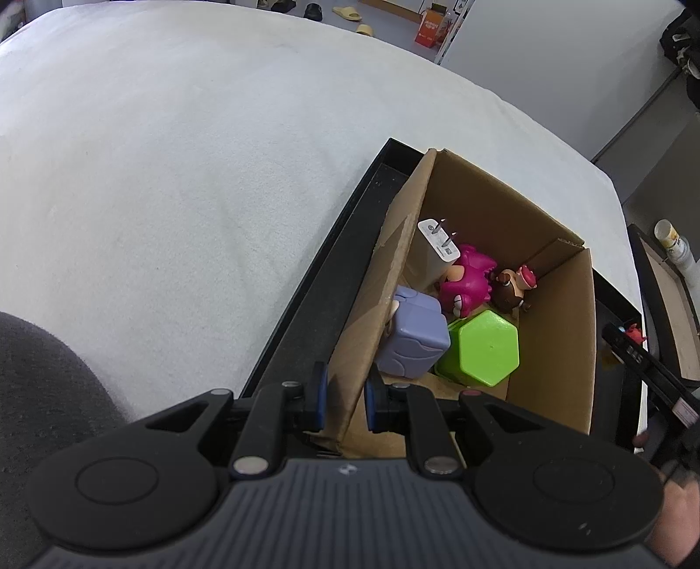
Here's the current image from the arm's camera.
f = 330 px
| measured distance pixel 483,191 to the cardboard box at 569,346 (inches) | 5.2 |
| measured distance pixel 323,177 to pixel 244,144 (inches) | 3.4 |
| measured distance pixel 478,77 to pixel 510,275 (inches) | 51.9 |
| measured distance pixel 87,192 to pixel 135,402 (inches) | 7.6 |
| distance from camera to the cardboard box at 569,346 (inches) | 7.8 |
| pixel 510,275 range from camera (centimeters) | 25.4 |
